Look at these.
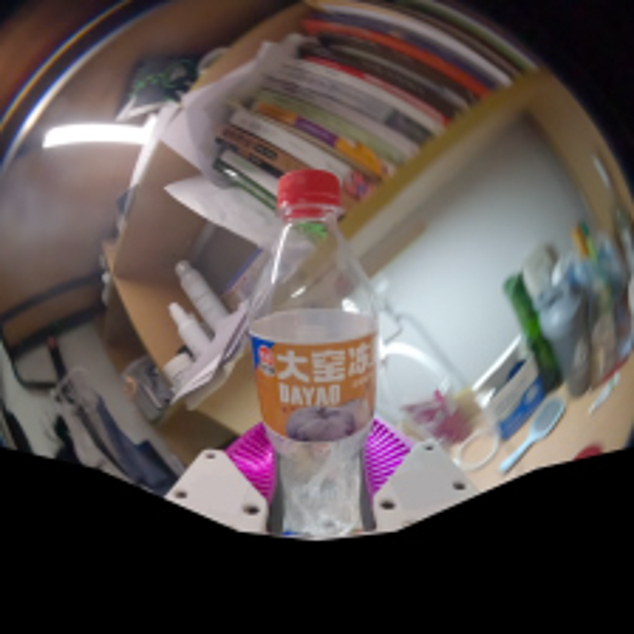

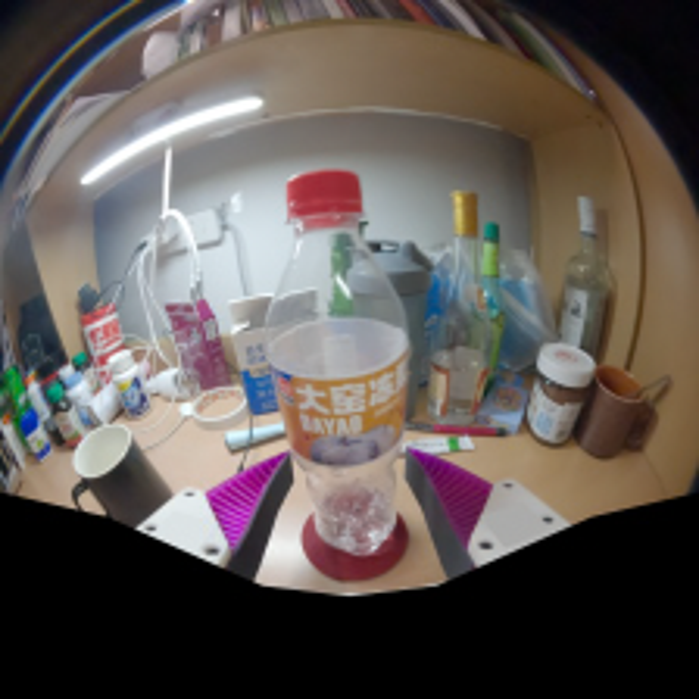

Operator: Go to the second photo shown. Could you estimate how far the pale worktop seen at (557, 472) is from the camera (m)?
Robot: About 0.219 m.
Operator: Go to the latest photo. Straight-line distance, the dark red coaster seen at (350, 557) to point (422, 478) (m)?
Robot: Best guess: 0.127 m.
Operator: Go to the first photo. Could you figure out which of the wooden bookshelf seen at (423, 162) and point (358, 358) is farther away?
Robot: My answer is the wooden bookshelf seen at (423, 162).
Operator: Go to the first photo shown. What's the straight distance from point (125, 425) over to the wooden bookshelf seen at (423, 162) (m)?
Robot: Best guess: 1.020 m.
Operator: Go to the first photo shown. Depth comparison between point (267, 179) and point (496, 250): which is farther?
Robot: That would be point (496, 250).
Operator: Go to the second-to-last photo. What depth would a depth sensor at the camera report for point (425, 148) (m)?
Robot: Approximately 0.166 m.
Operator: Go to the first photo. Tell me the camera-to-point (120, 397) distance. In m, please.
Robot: Looks like 0.635 m.
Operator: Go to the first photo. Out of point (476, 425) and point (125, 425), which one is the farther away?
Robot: Point (125, 425) lies farther out.
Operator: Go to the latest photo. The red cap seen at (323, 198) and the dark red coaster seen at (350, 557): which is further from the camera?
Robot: That's the dark red coaster.
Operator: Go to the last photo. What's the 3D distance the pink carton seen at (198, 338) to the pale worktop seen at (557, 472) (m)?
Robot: Best guess: 0.540 m.
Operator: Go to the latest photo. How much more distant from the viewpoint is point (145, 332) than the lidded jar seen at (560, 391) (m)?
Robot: 0.350 m, approximately.
